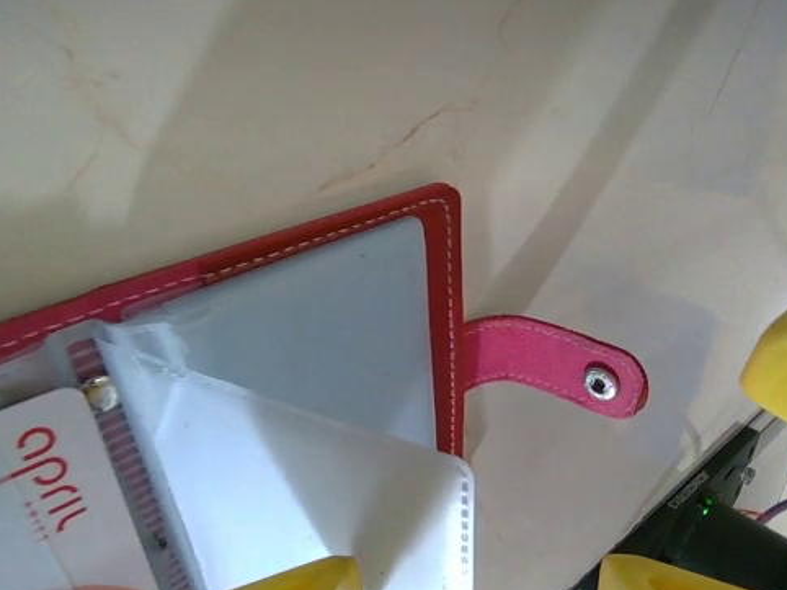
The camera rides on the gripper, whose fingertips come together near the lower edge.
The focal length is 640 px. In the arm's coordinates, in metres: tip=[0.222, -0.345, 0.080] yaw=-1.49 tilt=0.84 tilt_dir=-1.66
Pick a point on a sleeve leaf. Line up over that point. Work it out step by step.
Sleeve leaf: at (395, 522)
Where the gripper would land: (478, 586)
Offset right in the picture ≈ -0.005 m
Offset up in the picture ≈ 0.011 m
Picture right, in the arm's axes = (cos(yaw), sin(yaw)) = (cos(-1.49), sin(-1.49)) = (0.081, -0.997)
Picture up, in the arm's axes = (-sin(yaw), cos(yaw)) = (0.997, 0.081)
Move = offset right * picture right + offset up * picture up = -0.005 * (0.081, -0.997) + 0.011 * (0.997, 0.081) = (0.011, 0.006) m
Target = tip + move = (0.222, -0.345) + (0.011, 0.006) = (0.233, -0.339) m
Distance to move = sqrt(0.011^2 + 0.006^2) = 0.013 m
Lined up already (within 0.02 m)? 0.013 < 0.02, so yes
